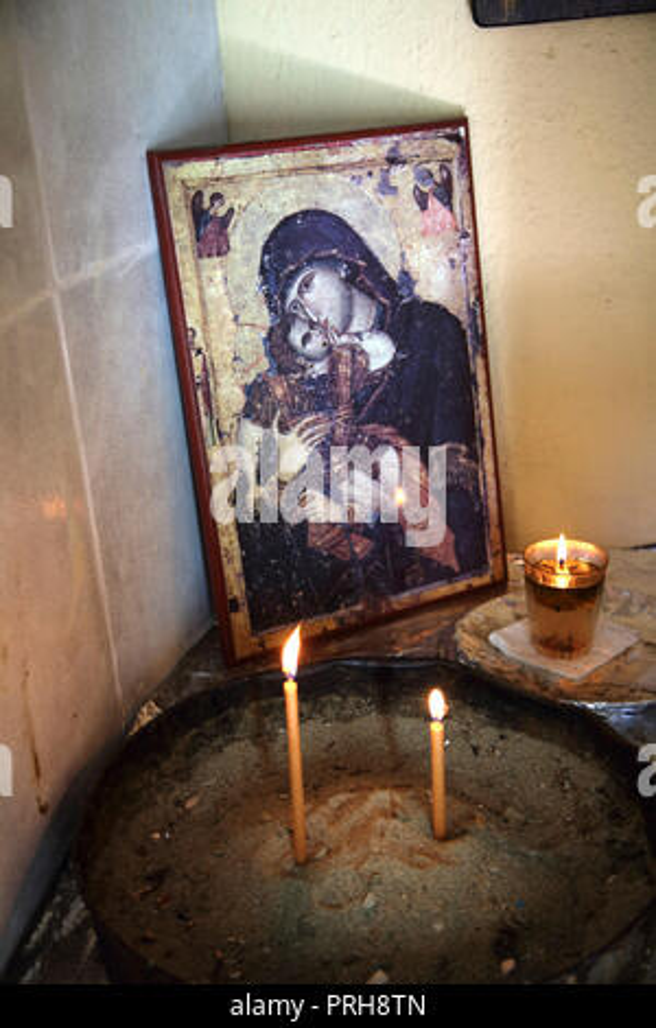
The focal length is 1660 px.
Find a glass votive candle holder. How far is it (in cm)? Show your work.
Location: (565, 596)
Edges: (560, 657), (569, 539)
Apparent span = sqrt((569 - 560)^2 + (657 - 539)^2) = 118 px
Physical span: about 7.3 cm
Depth = focal length * physical span / apparent span = 1660 * 7.3 / 118 = 102.7 cm
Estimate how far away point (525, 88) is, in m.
1.124
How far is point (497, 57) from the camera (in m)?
1.116
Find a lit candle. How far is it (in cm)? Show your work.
Location: (294, 746)
Edges: (291, 633), (300, 862)
Apparent span = sqrt((300 - 291)^2 + (862 - 633)^2) = 229 px
Physical span: about 12.1 cm
Depth = focal length * physical span / apparent span = 1660 * 12.1 / 229 = 87.7 cm
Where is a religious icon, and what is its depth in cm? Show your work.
Location: (335, 377)
Edges: (322, 141), (348, 622)
Apparent span = sqrt((348 - 322)^2 + (622 - 141)^2) = 482 px
Physical span: about 31.3 cm
Depth = focal length * physical span / apparent span = 1660 * 31.3 / 482 = 107.8 cm
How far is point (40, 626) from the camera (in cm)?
90.1
